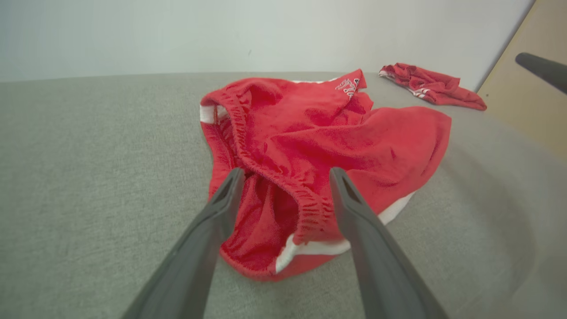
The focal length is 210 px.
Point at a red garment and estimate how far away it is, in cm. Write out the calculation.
Location: (432, 85)
Opposite edges: (379, 72), (483, 101)
Apparent span = sqrt((483 - 379)**2 + (101 - 72)**2) = 108 px
Real span ~ 24.5 cm
Depth = focal length * real span / apparent span = 210 * 24.5 / 108 = 47.6 cm
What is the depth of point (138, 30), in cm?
45.4
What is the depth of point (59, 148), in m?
0.19
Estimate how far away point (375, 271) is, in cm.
6.3
